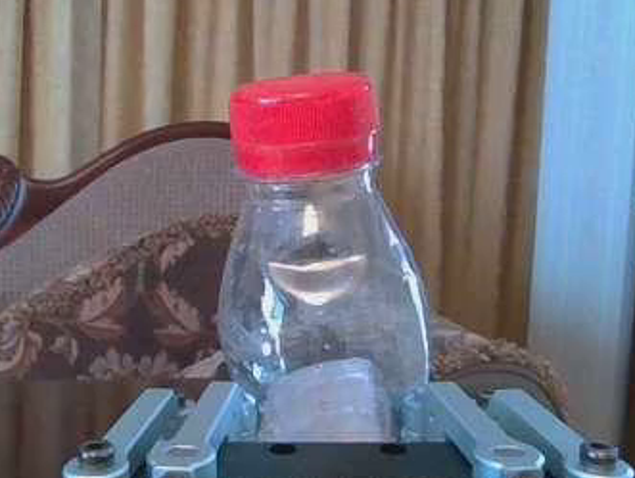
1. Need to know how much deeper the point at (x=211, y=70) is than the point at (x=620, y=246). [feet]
1.5 ft
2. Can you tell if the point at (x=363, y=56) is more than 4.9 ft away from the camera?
yes
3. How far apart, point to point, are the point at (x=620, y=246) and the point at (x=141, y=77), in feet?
4.9 ft
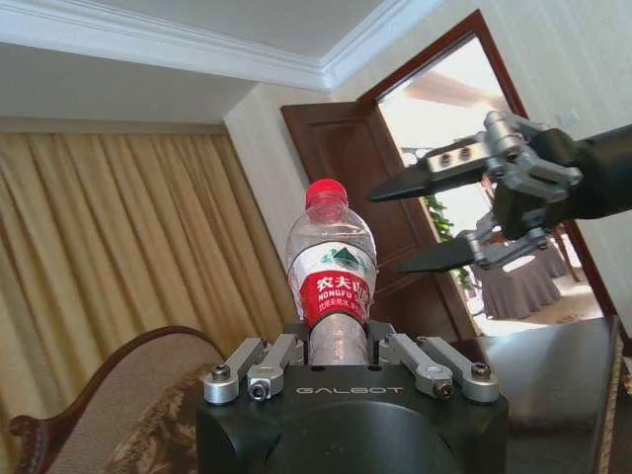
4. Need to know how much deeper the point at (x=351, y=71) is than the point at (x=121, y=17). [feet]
3.4 ft
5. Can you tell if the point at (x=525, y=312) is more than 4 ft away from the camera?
yes
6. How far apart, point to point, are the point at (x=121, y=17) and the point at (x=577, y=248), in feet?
8.6 ft
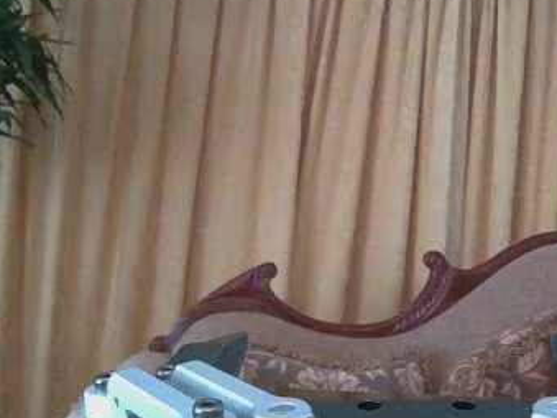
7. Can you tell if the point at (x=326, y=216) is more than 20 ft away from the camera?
no
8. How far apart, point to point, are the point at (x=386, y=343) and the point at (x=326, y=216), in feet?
2.4 ft
